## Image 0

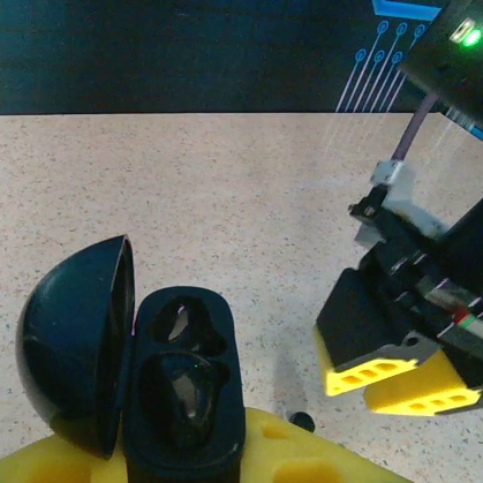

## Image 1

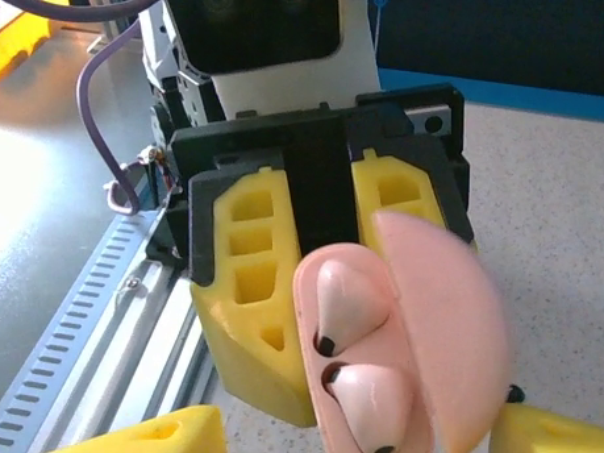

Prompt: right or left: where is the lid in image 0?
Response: left

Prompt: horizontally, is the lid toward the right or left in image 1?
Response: right

